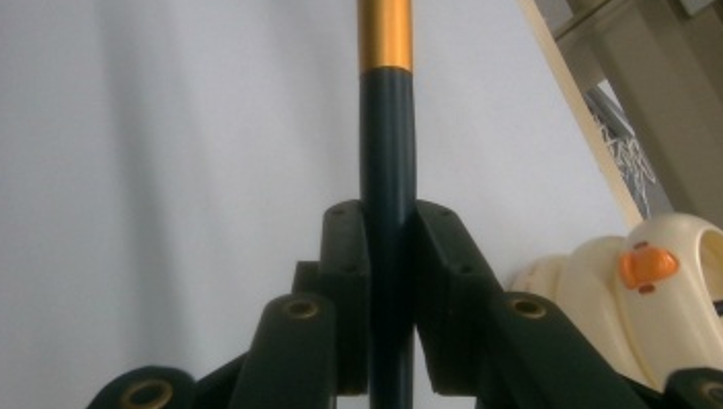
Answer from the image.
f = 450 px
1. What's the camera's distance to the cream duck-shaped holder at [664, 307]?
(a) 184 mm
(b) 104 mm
a
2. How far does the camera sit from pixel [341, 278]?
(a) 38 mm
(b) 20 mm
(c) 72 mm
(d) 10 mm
c
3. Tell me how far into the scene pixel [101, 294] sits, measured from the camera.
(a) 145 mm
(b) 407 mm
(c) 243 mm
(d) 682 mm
a
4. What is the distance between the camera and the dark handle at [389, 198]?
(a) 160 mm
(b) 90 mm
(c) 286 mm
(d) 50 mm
b
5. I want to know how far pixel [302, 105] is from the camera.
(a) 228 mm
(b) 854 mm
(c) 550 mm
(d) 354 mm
a
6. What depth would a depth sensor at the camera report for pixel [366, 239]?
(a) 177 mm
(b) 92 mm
b
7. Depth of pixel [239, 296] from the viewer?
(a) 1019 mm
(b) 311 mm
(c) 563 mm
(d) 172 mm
d
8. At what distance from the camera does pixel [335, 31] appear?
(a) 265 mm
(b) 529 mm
a
